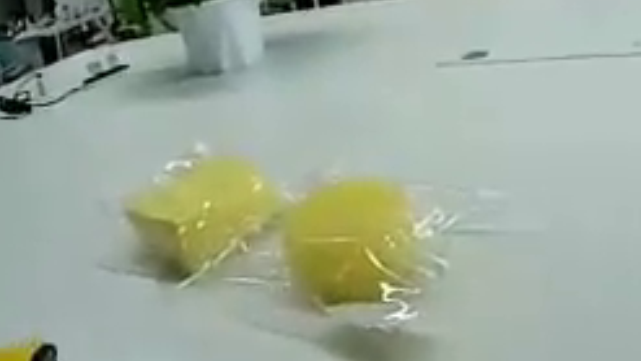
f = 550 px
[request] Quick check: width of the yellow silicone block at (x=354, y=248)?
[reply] around 72mm
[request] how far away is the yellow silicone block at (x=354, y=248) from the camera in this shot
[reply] around 279mm
